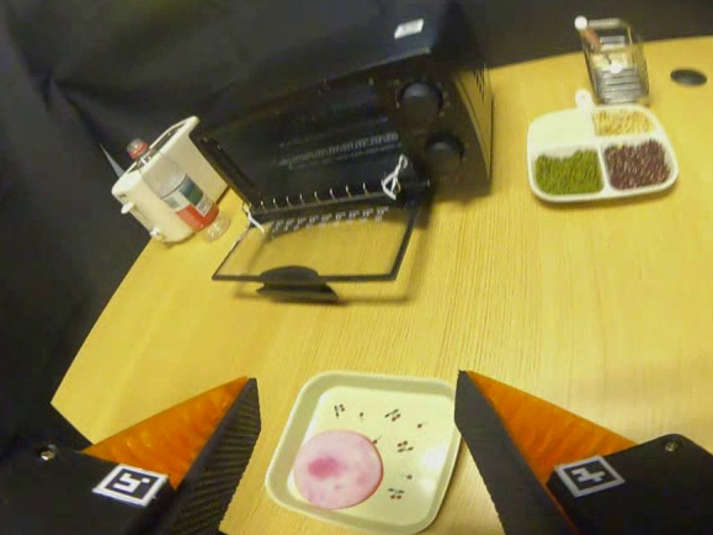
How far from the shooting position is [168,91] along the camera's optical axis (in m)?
0.693

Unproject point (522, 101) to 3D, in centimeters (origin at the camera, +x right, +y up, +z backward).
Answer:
(23.8, 25.8, -47.3)

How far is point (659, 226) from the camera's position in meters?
0.274

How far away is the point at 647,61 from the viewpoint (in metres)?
0.392

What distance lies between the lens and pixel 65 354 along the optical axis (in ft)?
2.803

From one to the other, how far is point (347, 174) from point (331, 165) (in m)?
0.027

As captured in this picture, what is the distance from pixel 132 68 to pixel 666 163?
3.120 ft

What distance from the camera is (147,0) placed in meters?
0.498

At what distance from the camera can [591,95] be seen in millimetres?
405

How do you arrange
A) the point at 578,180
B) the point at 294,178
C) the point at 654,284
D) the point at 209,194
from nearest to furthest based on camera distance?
1. the point at 654,284
2. the point at 578,180
3. the point at 294,178
4. the point at 209,194

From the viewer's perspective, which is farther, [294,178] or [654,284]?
[294,178]

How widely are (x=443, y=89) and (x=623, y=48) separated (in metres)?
0.271

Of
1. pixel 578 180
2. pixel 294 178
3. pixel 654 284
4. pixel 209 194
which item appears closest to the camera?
pixel 654 284

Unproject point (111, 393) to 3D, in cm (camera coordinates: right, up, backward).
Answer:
(-34.9, -22.1, -46.4)

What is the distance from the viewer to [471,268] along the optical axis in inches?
14.14

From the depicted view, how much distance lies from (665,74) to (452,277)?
46.1cm

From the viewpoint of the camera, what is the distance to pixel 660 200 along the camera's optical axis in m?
0.285

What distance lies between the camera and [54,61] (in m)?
0.634

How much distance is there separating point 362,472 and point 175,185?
0.490m

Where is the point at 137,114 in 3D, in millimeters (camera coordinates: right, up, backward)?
(-523, 395, -759)

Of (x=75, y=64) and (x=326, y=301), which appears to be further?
(x=75, y=64)

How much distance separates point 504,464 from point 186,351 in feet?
1.475

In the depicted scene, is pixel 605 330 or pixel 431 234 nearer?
pixel 605 330
